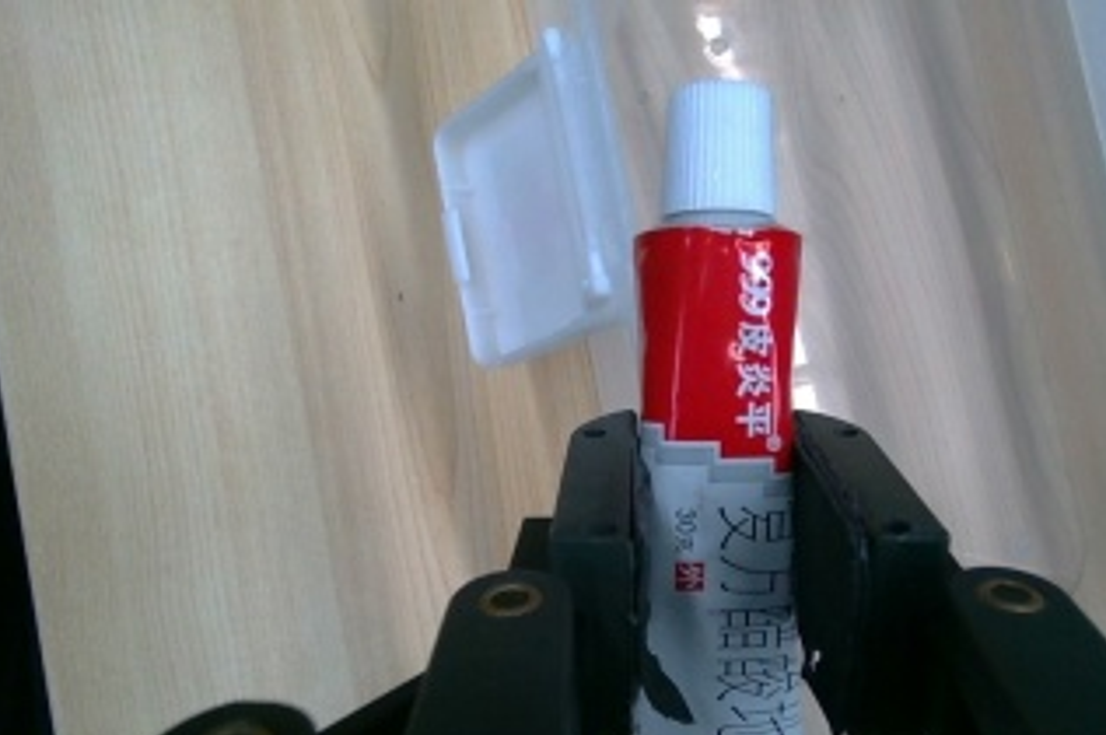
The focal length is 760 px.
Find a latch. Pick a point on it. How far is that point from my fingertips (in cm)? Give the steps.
Where the fingertips would meet: at (709, 465), depth ≈ 11.2 cm
Latch: at (530, 197), depth ≈ 19.4 cm
Ahead = object depth - fingertip depth = 19.4 - 11.2 = 8.2 cm
Right of the fingertips ≈ -3.9 cm
Down from the fingertips ≈ -6.3 cm
Straight-line distance = √(ahead² + right² + down²) = √(8.2² + (-3.9)² + (-6.3)²) = 11.1 cm
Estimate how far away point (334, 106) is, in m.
0.25
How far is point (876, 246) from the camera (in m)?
0.29
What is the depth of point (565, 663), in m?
0.06
